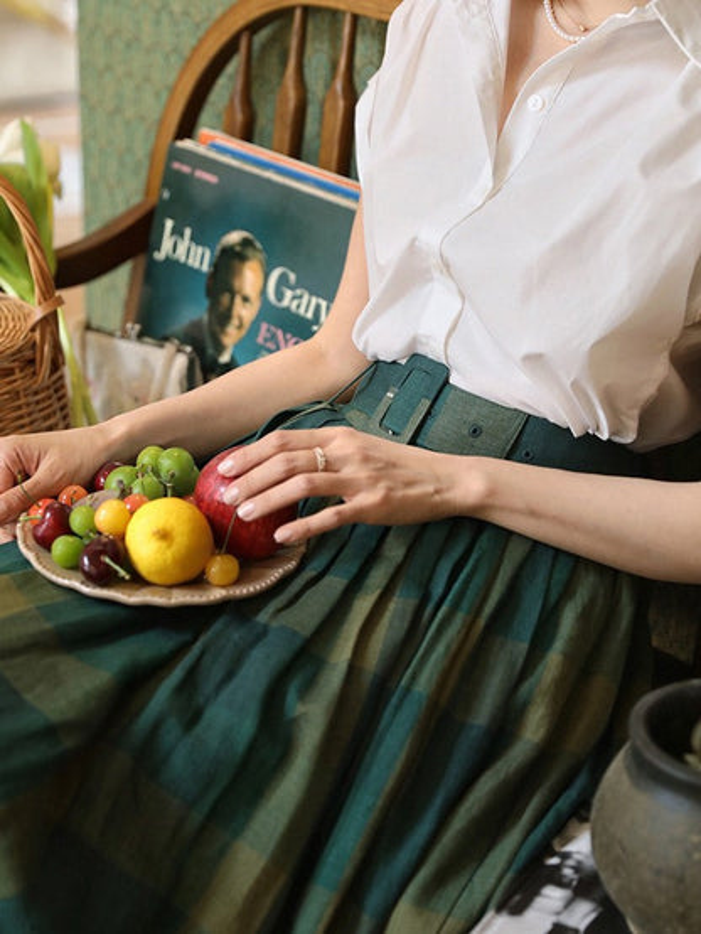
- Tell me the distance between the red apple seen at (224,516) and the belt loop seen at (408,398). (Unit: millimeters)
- 230 millimeters
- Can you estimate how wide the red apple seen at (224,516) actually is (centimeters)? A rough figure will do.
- 8 centimeters
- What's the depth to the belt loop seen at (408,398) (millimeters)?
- 1568 millimeters
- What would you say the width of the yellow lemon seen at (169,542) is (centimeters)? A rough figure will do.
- 6 centimeters
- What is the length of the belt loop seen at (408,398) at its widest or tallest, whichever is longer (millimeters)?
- 78 millimeters
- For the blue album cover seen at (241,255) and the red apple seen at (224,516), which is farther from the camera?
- The blue album cover
